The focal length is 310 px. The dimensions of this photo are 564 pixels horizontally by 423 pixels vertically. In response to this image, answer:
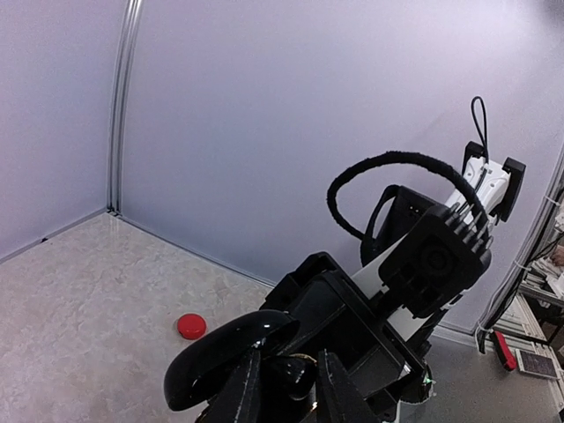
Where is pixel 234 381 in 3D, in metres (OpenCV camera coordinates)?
(-0.013, 0.046, 0.075)

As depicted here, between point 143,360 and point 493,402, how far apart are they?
63.0cm

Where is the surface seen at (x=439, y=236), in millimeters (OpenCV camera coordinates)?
(61, 10, 112)

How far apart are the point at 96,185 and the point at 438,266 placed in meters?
0.846

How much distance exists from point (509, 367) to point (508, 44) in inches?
25.87

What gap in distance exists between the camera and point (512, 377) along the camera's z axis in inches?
18.88

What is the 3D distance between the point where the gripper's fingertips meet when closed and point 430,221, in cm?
7.6

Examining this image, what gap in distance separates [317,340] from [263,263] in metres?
0.605

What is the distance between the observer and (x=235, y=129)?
644 mm

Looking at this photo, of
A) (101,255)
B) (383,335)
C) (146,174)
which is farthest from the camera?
(146,174)

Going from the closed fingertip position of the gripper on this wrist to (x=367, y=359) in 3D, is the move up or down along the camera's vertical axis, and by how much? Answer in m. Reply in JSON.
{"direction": "down", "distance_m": 0.019}

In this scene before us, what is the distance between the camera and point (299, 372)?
8.3cm

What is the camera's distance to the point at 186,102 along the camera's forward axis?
659 mm

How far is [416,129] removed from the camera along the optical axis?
53.2 cm

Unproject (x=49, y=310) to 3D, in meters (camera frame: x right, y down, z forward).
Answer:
(-0.405, 0.171, 0.416)

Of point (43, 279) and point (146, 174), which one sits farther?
point (146, 174)

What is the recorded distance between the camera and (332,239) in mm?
656

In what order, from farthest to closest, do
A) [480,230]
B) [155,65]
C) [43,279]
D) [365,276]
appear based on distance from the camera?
[155,65] → [43,279] → [365,276] → [480,230]

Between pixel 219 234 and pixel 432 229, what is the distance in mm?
665

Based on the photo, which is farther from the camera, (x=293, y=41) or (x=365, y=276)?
(x=293, y=41)

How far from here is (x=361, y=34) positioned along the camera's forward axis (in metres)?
0.504

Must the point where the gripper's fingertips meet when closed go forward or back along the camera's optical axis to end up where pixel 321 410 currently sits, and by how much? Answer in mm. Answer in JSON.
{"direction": "back", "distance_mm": 21}

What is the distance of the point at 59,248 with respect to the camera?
1.850 feet

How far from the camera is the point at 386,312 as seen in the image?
0.518ft

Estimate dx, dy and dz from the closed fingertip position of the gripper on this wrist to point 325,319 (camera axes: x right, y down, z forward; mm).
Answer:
(19, 0, 45)

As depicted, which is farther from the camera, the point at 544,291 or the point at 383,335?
the point at 544,291

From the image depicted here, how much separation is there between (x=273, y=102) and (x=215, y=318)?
1.408ft
